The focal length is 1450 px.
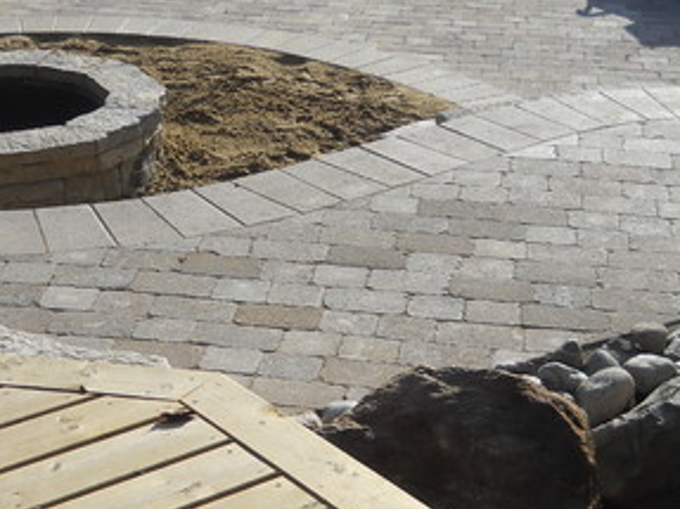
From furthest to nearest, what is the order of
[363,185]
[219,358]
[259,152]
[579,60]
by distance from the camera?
1. [579,60]
2. [259,152]
3. [363,185]
4. [219,358]

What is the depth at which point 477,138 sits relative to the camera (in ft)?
22.5

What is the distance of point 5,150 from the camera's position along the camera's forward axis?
20.7ft

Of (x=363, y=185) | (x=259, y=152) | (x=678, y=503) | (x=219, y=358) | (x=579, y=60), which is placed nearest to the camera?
(x=678, y=503)

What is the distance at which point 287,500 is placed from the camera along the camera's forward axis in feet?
9.37

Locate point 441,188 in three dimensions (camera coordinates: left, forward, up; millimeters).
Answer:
(-434, 6289, 286)

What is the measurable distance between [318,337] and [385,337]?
227 millimetres

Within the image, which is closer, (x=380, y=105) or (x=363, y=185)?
(x=363, y=185)

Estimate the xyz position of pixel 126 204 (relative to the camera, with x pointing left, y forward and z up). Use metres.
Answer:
(0.88, 5.97, 0.21)

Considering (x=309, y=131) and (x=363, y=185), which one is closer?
(x=363, y=185)

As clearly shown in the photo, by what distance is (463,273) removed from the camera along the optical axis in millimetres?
5513

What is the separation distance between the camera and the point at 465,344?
16.4 feet

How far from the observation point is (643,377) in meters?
4.58

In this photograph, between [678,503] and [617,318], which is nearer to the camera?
[678,503]

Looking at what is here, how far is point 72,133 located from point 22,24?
2.95 m

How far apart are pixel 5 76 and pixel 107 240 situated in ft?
7.12

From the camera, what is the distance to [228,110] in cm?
799

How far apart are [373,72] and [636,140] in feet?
6.81

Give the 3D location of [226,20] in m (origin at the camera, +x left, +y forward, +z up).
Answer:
(0.77, 9.84, 1.60)

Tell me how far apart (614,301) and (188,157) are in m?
2.81

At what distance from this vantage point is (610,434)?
3870 mm

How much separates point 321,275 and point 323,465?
2512mm

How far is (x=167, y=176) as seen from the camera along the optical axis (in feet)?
23.7
